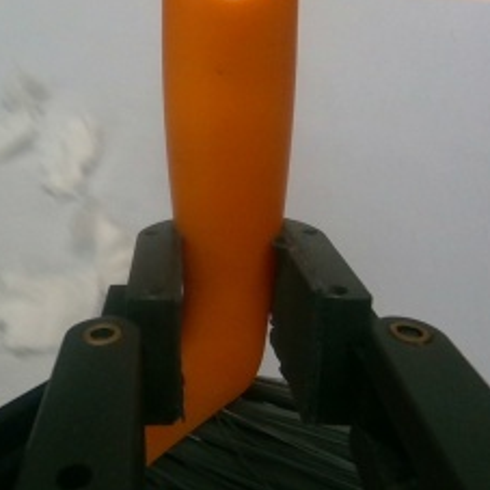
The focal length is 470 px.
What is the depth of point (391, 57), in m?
0.28
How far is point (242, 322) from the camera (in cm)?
10.5
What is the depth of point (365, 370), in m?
0.07
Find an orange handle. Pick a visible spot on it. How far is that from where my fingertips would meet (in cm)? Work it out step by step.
Where the fingertips would meet: at (221, 260), depth ≈ 11.2 cm
Orange handle: at (227, 33), depth ≈ 7.9 cm
Ahead = object depth - fingertip depth = 7.9 - 11.2 = -3.3 cm
Right of the fingertips ≈ -0.2 cm
Down from the fingertips ≈ -4.0 cm
Distance = √(ahead² + right² + down²) = √((-3.3)² + (-0.2)² + (-4.0)²) = 5.2 cm
